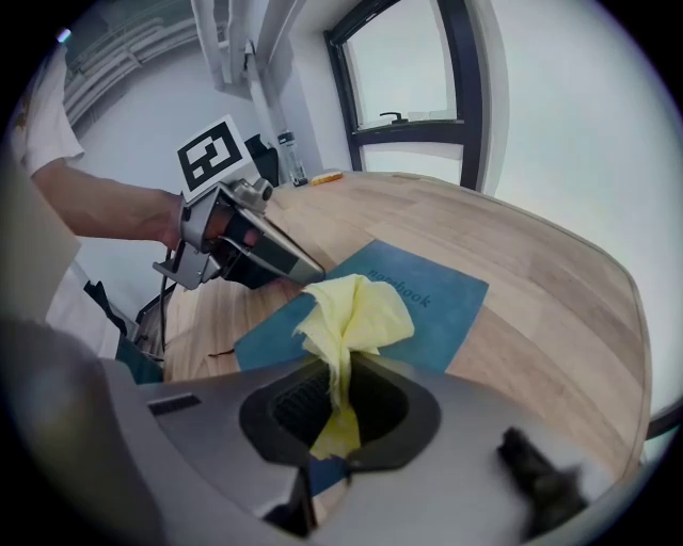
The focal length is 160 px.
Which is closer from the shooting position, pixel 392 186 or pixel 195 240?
pixel 195 240

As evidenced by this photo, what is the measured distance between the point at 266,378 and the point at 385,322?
79mm

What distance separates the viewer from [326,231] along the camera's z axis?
28.4 cm

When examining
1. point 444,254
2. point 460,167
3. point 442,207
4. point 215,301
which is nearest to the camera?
point 444,254

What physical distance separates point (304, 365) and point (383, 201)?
1.167 ft

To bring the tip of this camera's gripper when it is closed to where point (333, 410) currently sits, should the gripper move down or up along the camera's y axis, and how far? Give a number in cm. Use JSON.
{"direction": "down", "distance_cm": 4.1}

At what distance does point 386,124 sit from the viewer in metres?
0.750

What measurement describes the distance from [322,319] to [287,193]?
2.205 feet

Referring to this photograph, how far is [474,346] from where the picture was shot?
0.335ft

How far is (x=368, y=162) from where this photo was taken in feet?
3.544

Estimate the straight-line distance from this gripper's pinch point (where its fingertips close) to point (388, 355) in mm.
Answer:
44

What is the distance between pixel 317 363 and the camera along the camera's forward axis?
0.083 meters

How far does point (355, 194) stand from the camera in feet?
1.347

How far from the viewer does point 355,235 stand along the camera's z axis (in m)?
0.255

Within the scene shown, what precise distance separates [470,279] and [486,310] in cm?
3.3

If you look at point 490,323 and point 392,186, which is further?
point 392,186

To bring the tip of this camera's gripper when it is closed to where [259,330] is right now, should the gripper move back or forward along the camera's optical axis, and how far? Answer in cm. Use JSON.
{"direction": "forward", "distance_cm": 4.4}

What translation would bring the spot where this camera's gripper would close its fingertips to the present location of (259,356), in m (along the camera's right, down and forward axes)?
(-0.071, 0.025, 0.023)

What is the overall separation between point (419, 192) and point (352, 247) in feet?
0.862

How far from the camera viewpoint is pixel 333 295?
11.0 cm

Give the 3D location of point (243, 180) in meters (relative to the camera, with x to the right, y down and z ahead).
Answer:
(-0.096, -0.088, 0.128)

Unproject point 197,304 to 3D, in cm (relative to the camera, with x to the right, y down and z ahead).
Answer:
(-24.4, 5.4, 21.1)

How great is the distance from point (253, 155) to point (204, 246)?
1.695m

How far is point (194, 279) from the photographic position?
0.128 metres

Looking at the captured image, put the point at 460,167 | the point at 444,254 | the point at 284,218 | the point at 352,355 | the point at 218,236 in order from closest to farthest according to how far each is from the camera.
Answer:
the point at 352,355
the point at 218,236
the point at 444,254
the point at 284,218
the point at 460,167

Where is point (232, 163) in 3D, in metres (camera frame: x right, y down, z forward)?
(-0.090, -0.087, 0.099)

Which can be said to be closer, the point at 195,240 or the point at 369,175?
the point at 195,240
